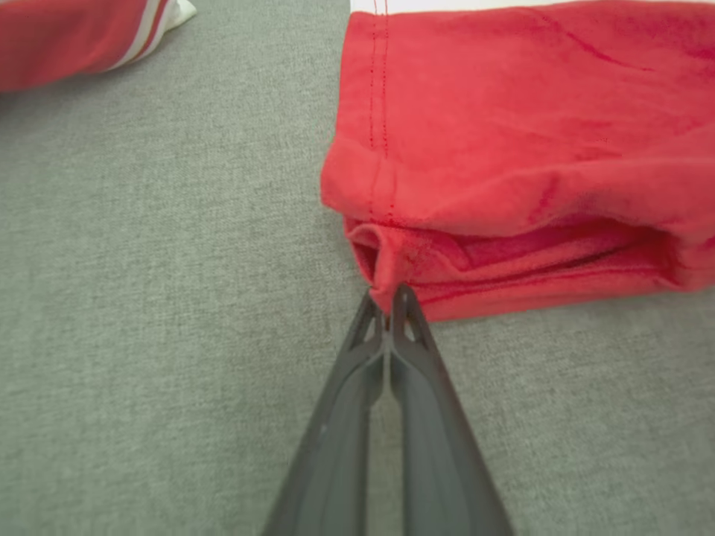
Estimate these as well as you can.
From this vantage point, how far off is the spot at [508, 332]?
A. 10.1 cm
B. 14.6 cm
A.
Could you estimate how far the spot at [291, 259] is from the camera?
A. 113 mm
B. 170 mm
A.
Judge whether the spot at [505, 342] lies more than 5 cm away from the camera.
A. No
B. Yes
B.
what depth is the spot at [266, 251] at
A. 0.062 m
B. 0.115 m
B.
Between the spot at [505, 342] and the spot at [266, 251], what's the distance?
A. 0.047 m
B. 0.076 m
B.
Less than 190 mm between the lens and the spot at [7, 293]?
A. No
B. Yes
B.
